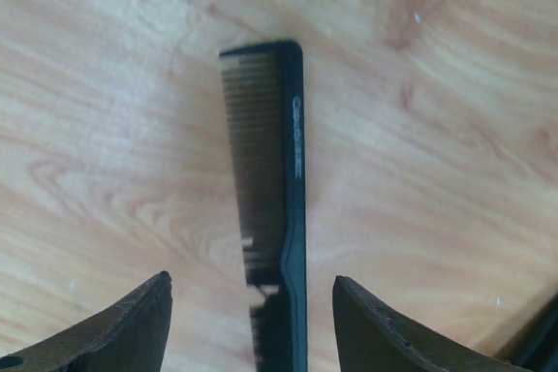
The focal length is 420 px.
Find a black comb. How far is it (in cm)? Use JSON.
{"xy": [261, 67], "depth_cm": 14.9}
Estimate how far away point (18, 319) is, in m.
0.200
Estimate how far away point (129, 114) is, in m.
0.156
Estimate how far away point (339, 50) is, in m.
0.147
